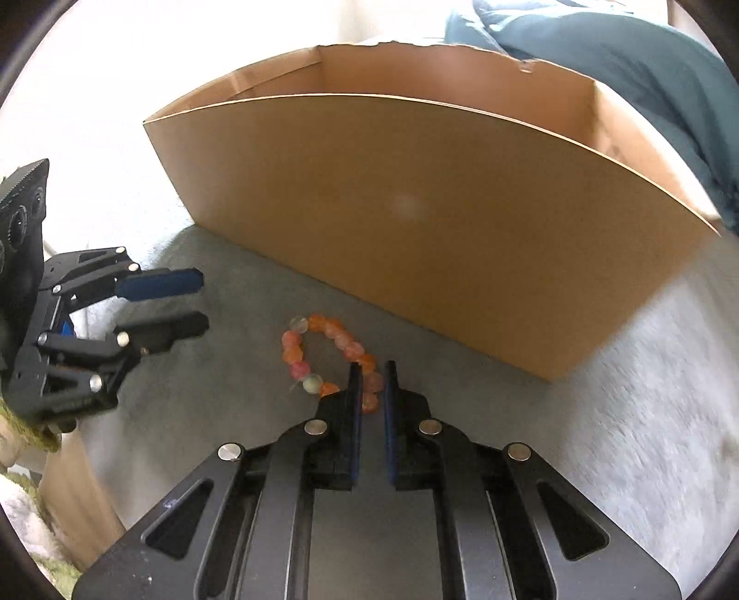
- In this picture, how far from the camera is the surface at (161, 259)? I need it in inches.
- Approximately 7.5 inches
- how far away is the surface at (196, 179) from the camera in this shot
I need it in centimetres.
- Approximately 14.1 centimetres
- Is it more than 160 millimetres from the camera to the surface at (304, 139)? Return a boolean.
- False
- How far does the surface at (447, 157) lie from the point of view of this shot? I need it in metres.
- Approximately 0.061 metres
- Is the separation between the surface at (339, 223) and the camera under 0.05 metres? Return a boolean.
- False
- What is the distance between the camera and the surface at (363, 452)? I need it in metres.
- Approximately 0.113 metres
